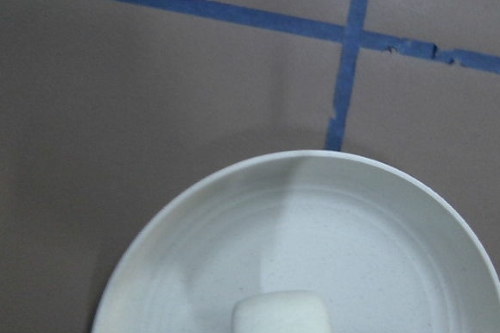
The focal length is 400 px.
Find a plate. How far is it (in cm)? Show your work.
Pixel: (339, 226)
Edges: (120, 262), (490, 262)
Size in pixels = 490 - 120 = 370 px
Actual size ≈ 18.7 cm
Distance = focal length * actual size / size in pixels = 400 * 18.7 / 370 = 20.2 cm
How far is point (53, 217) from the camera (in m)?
0.21
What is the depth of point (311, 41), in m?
0.23
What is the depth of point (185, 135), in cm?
22.0
